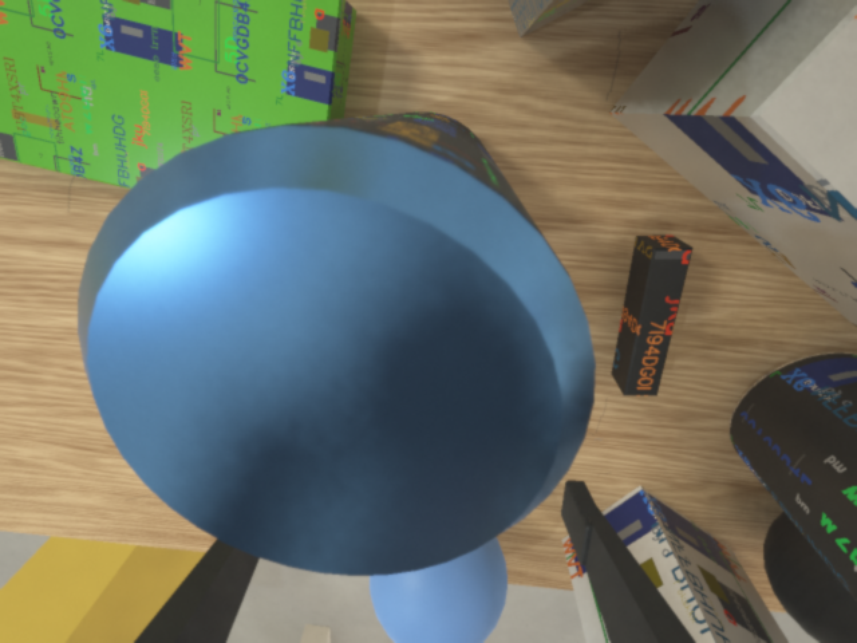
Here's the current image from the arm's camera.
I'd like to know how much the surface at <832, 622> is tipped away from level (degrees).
50
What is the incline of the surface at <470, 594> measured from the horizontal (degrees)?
50
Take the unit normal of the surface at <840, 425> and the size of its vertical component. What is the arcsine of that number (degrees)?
0
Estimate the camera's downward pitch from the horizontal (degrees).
63
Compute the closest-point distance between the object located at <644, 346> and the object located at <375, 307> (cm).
5.6
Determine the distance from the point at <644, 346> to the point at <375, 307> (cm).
15.6
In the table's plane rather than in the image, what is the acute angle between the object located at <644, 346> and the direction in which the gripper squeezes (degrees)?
87
